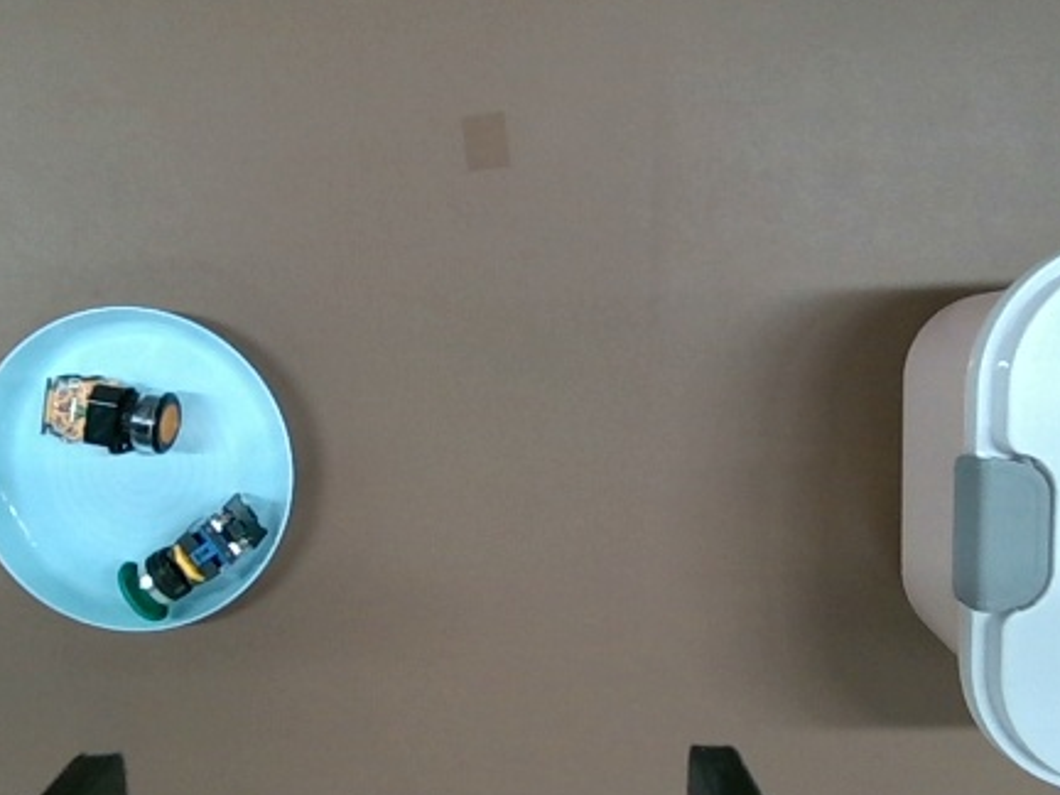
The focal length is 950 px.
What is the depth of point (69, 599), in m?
0.546
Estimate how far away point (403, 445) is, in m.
0.544
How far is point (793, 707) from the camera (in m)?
0.555
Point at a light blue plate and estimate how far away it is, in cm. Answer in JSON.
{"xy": [65, 514], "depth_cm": 55.2}
